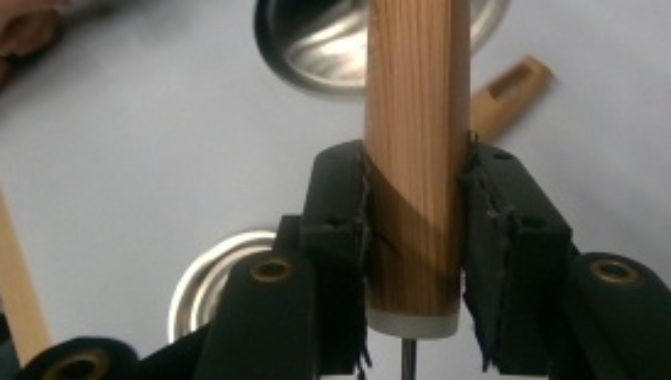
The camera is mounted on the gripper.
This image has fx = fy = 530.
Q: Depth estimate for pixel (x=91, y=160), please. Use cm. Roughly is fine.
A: 31 centimeters.
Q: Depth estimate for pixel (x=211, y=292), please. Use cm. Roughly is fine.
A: 24 centimeters.
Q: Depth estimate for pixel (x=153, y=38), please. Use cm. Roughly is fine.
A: 34 centimeters.
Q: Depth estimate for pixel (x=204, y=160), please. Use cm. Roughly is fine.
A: 28 centimeters.
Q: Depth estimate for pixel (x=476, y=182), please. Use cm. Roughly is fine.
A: 9 centimeters.
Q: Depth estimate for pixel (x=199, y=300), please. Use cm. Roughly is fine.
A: 24 centimeters.
